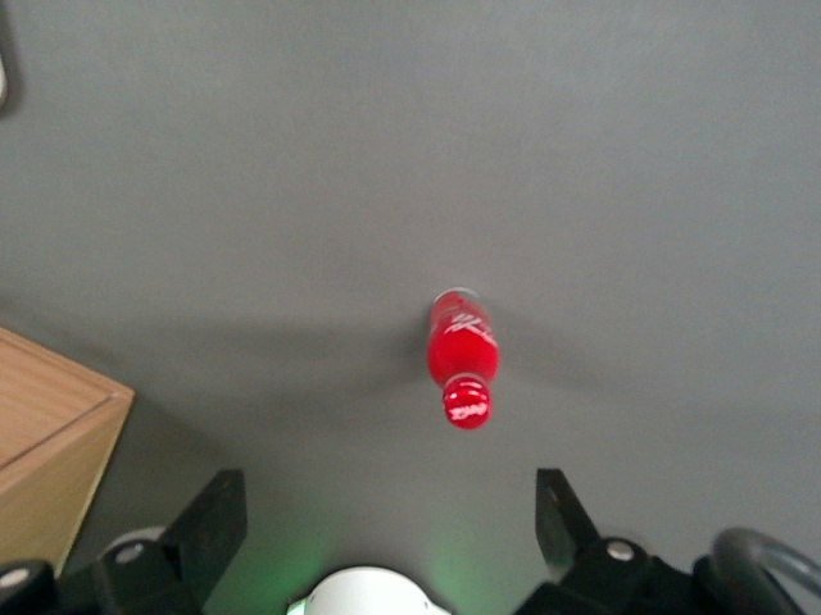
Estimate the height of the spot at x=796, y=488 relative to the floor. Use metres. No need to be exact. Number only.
0.00
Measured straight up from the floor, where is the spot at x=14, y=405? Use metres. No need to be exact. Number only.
0.08
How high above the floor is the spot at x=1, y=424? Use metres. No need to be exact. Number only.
0.10
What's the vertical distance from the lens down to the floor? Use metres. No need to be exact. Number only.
0.44
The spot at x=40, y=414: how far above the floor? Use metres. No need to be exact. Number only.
0.08
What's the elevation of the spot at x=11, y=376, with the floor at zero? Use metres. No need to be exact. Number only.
0.05
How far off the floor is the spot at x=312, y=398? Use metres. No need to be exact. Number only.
0.00
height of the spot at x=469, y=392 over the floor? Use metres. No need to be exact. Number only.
0.20
